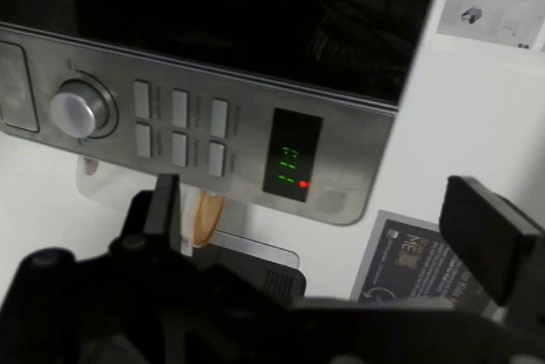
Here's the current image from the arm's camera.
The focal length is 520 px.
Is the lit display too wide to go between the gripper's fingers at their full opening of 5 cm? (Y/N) N
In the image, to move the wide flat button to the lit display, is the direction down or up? down
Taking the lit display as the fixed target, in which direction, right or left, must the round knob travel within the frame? right
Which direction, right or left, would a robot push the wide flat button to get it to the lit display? right
